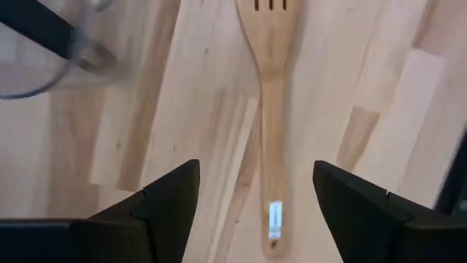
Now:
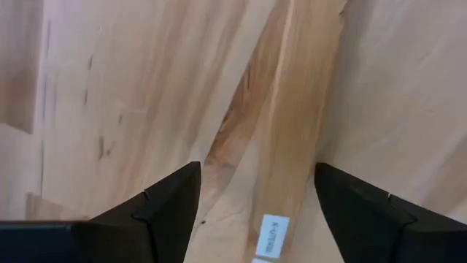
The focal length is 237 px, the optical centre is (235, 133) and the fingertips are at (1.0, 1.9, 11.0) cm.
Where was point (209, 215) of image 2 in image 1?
[240, 216]
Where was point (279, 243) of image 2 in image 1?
[280, 217]
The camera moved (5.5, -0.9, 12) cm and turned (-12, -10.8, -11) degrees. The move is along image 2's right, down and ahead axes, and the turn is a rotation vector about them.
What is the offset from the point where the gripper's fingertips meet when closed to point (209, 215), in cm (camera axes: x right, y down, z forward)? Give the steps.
Same point in image 1: (240, 216)
Lens distortion: small
With the camera's turn undone = (240, 216) rotated by (12, 10.8, 11) degrees = (273, 168)
Parallax in x = 273 - 209 = 64 px
Pixels from centre = 273 - 235 = 38 px
Depth = (focal length * move right - pixels from centre * move ahead) / parallax = (237 * 5.5 - 38 * 12) / 64 = (1303.5 - 456) / 64 = 847.5 / 64 = 13.2 cm
Right of the camera = (x - centre x) * depth / focal length = (209 - 235) * 13.2 / 237 = -1.4 cm
Down from the camera = (y - centre y) * depth / focal length = (215 - 133) * 13.2 / 237 = 4.6 cm
Offset = (right, down, depth) - fingertips = (-1.4, 4.6, 13.2) - (1.0, 1.9, 11.0) = (-2.4, 2.7, 2.2) cm
Between the fingers? no
